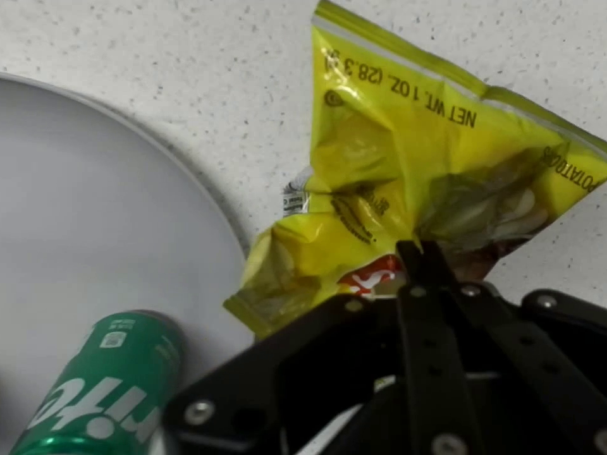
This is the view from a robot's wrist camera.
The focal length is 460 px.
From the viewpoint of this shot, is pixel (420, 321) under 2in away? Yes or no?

No

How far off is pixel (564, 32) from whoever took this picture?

About 23.2cm

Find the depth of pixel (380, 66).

About 14.0cm

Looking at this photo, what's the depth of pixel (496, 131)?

About 13.8cm

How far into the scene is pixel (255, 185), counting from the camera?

About 25.9cm

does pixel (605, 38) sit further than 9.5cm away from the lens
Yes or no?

Yes

